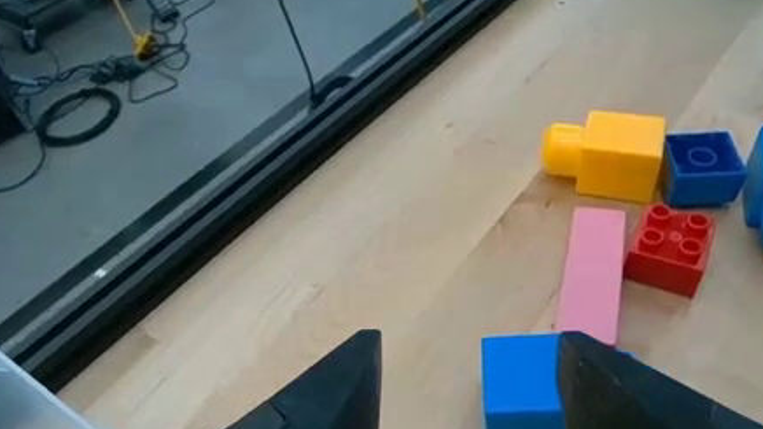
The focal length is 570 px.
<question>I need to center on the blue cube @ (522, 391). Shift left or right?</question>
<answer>right</answer>
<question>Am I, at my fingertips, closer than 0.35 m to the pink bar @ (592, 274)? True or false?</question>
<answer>true</answer>
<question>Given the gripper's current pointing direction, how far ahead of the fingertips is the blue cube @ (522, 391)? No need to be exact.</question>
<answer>0.07 m</answer>
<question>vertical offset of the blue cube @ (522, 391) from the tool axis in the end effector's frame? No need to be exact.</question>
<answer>0.05 m down</answer>
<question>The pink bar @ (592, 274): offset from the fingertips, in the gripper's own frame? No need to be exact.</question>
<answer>0.07 m right, 0.03 m down and 0.13 m forward</answer>
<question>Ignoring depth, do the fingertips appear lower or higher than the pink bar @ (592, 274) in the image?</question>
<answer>lower</answer>
